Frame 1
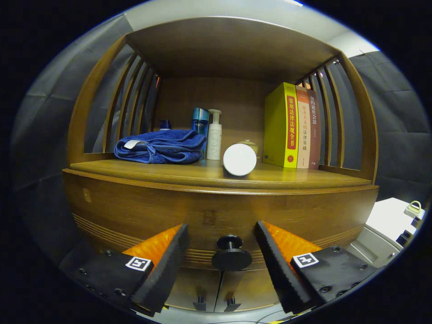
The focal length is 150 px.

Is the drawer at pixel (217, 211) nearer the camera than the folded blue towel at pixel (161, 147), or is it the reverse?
the drawer
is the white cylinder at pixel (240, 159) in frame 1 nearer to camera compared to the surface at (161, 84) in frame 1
yes
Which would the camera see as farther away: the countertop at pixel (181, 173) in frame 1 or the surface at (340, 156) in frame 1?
the surface at (340, 156) in frame 1
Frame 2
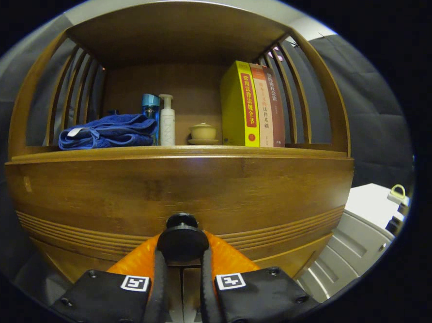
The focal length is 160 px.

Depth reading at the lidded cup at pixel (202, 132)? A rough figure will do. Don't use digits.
forty-three centimetres
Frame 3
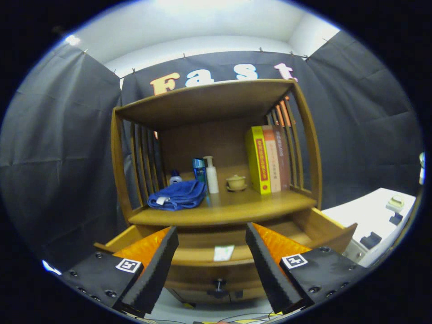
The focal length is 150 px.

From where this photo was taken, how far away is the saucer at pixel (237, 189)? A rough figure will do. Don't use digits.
sixty-two centimetres
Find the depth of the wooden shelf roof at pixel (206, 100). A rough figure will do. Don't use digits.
forty-eight centimetres
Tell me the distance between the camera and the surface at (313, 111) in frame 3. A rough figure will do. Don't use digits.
one hundred eleven centimetres
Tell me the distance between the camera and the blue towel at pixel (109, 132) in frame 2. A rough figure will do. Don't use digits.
twenty-one centimetres
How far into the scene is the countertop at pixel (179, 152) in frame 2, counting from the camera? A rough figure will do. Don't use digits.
fourteen centimetres
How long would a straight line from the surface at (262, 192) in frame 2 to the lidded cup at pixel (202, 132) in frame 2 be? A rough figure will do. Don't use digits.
thirty-two centimetres
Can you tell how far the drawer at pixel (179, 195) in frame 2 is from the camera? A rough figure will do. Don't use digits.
fourteen centimetres
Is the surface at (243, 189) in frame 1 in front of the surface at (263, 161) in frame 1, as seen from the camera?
yes
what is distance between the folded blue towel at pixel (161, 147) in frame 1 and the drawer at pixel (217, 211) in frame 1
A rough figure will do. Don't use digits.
eighteen centimetres
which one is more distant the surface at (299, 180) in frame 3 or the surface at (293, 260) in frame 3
the surface at (299, 180) in frame 3
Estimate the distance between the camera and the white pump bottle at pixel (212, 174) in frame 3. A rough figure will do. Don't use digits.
sixty-seven centimetres
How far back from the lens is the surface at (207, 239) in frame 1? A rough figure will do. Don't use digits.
fifteen centimetres
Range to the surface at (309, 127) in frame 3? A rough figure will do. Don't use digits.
thirty-four centimetres
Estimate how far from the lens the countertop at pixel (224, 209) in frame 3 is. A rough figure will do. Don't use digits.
forty-two centimetres
